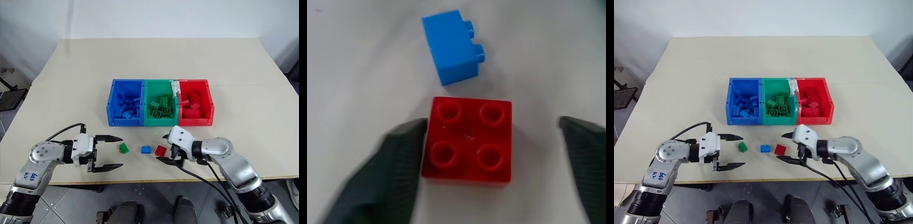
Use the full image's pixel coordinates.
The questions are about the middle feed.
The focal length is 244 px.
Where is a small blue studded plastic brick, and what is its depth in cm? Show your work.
Position in the image: (451, 46)
Edge pixels: (444, 12), (466, 79)
Span in the image = √((466 - 444)² + (79 - 12)²) = 71 px
Physical span ≈ 3.4 cm
Distance from the camera = focal length · physical span / span in the image = 244 · 3.4 / 71 = 11.7 cm
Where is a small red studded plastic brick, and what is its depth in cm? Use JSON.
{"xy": [468, 141], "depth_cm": 9.1}
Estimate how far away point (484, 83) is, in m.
0.122
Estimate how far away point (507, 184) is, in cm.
9.3
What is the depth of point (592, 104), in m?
0.116
